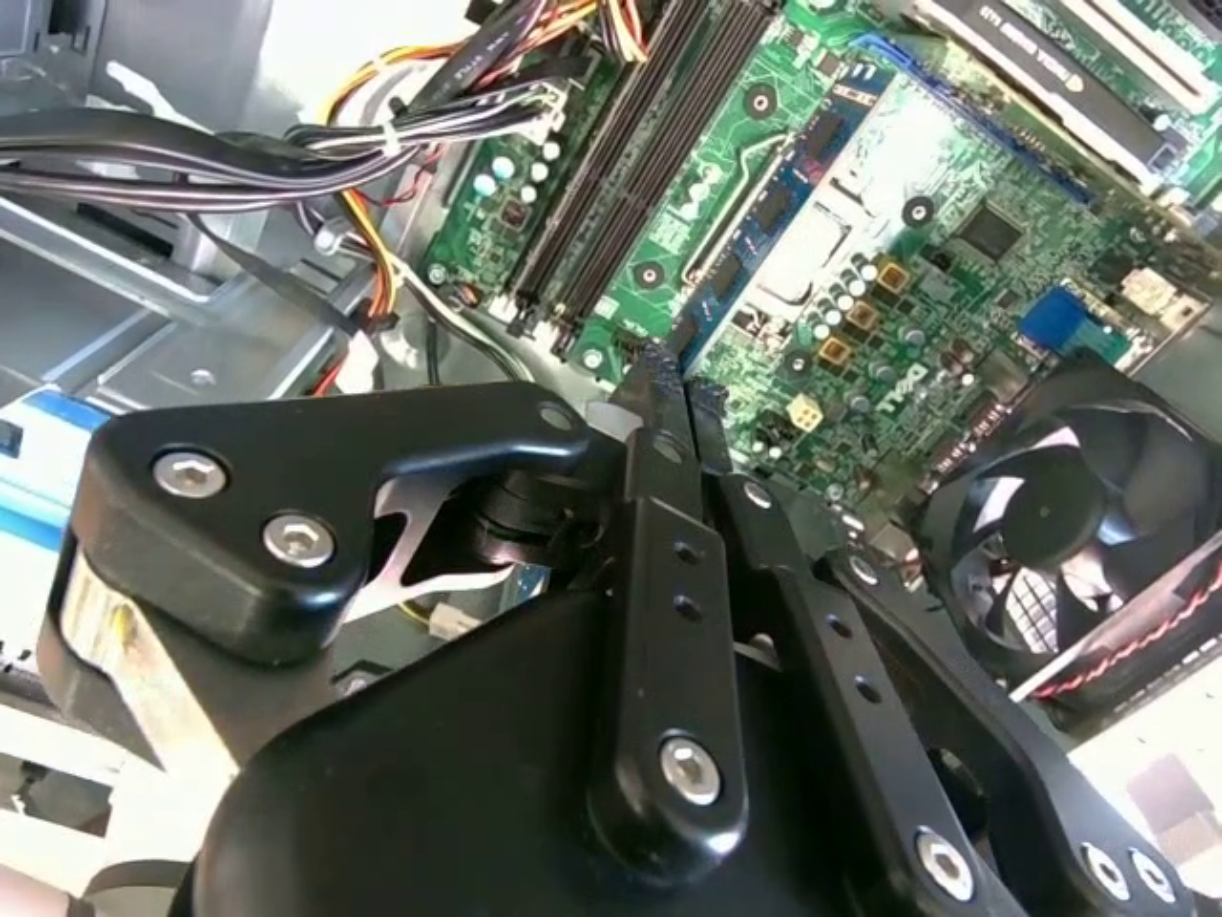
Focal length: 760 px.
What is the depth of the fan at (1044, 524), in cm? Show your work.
Real span ≈ 9.3 cm
Opposite edges: (947, 603), (1176, 418)
Span in pixels = √((1176 − 947)² + (603 − 418)²) = 294 px
Distance = focal length × real span ÷ span in pixels = 760 × 9.3 ÷ 294 = 24.0 cm
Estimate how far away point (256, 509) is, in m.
0.074
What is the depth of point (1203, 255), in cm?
23.0
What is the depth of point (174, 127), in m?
0.187
